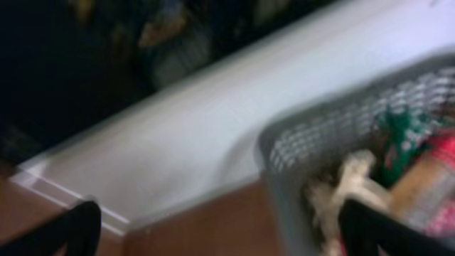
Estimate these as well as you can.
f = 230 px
Measured against the claw, the basket at column 307, row 142 lies right.
The fingertips would draw even with the basket at column 307, row 142 after a forward move of 36.7 centimeters.
